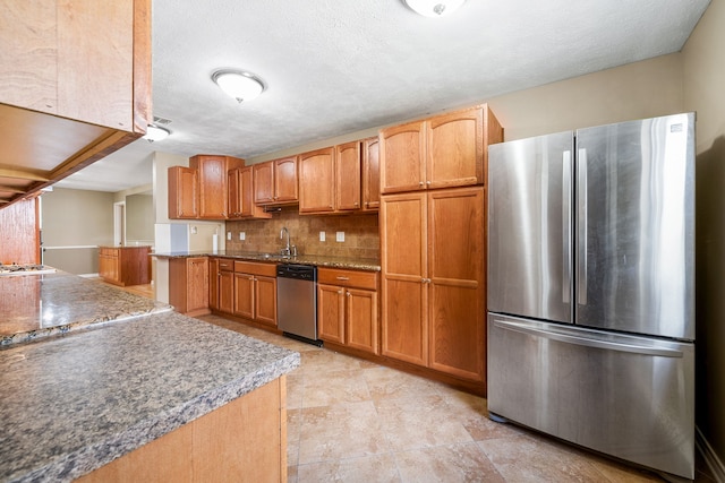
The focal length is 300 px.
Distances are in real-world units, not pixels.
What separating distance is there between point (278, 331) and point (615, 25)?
381 cm

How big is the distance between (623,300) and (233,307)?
3.88 meters

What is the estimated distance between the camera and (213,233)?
5.04 metres

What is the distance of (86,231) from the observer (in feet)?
25.7

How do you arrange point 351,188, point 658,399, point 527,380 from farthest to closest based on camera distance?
1. point 351,188
2. point 527,380
3. point 658,399

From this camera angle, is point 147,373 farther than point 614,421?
No

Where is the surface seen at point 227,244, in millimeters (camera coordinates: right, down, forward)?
(-2288, 57, 5105)

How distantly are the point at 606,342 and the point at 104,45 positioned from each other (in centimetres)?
214

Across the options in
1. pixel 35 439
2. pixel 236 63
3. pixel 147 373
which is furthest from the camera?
pixel 236 63

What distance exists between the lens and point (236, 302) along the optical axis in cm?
390

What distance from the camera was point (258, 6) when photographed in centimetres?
159

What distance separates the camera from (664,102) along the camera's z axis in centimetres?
204

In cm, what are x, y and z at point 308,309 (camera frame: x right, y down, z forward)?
(-56, 70, 312)

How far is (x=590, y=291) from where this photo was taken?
1.58m

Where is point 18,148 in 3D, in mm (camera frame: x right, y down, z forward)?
(-887, -240, 779)

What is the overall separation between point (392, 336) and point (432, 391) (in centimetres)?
52

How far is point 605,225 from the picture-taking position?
1549mm

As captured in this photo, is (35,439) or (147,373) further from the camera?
(147,373)

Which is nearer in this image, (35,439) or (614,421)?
(35,439)

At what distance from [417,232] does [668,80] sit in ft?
6.36

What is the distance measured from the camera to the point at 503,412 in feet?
6.14

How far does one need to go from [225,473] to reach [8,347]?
26.0 inches

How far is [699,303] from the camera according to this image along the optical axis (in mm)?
1762
